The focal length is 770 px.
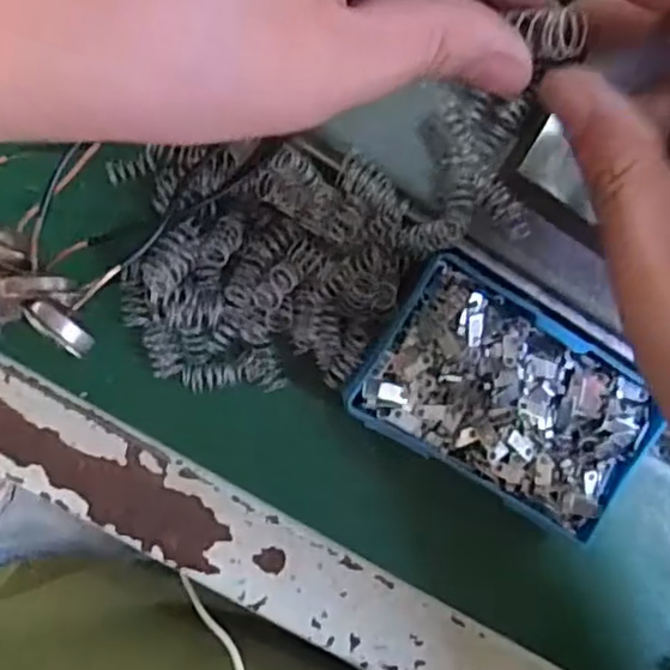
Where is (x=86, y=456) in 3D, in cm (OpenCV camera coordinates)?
(-9.6, 4.7, 29.8)

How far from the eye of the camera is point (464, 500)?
30.9 centimetres

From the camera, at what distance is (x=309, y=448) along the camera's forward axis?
1.033ft

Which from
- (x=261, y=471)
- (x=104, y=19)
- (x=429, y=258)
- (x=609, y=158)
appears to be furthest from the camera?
(x=261, y=471)

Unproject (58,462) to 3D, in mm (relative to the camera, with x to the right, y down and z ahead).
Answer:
(-107, 49, 297)

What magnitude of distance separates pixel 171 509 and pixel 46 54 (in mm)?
209

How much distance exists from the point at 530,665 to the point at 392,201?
0.667ft

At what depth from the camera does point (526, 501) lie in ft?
0.98

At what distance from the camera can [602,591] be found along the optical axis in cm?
34.6

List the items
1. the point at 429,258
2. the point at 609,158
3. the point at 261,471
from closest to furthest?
the point at 609,158 < the point at 429,258 < the point at 261,471

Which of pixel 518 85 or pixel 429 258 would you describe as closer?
pixel 518 85

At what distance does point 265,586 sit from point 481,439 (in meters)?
0.10

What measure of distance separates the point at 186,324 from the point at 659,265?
0.582ft

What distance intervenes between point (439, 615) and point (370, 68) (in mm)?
239

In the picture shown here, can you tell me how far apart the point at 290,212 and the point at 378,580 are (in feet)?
0.50

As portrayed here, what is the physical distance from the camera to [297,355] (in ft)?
0.99

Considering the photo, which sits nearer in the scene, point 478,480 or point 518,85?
point 518,85

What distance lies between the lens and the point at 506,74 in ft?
0.58

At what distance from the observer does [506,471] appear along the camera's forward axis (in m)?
0.30

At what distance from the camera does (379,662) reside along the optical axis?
31.8cm

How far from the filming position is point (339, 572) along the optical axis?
0.31 meters

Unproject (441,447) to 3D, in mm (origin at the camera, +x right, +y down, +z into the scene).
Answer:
(42, 44, 300)

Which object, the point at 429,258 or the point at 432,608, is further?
the point at 432,608
